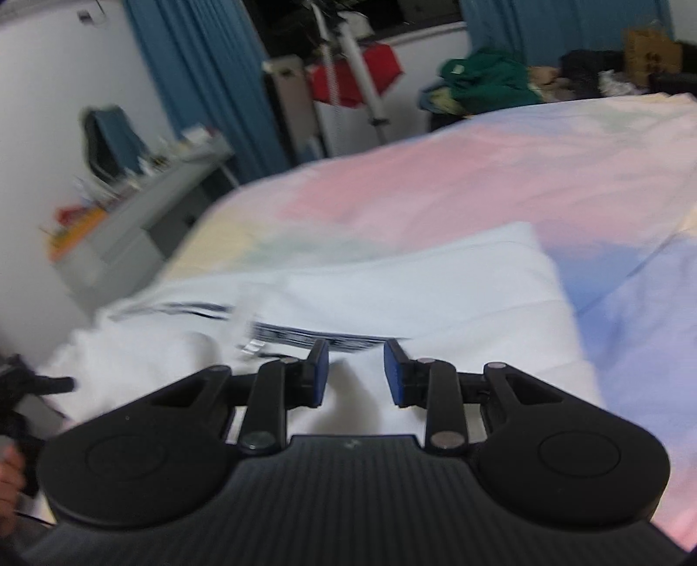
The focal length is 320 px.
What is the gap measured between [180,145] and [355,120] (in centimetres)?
113.5

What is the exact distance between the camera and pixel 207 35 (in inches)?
58.24

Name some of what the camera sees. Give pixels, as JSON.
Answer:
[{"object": "white garment", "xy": [436, 296]}]

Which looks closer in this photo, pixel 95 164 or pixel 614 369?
pixel 614 369

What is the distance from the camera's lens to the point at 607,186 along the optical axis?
0.308m

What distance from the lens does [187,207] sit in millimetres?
2040

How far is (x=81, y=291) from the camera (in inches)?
37.71

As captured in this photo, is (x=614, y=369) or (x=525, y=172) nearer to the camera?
(x=614, y=369)

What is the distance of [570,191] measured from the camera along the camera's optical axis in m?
0.327

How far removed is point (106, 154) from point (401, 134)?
71.75 inches

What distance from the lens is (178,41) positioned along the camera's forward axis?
59.52 inches

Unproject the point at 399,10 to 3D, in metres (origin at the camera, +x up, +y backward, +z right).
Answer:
(1.527, -1.400, 0.252)

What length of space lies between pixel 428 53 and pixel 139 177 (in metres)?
1.824

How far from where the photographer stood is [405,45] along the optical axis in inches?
56.58

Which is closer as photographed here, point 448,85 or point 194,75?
point 448,85

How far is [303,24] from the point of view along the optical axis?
71.39 inches

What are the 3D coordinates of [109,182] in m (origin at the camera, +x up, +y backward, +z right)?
(0.557, -1.488, -1.491)

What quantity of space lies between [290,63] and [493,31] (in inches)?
41.08
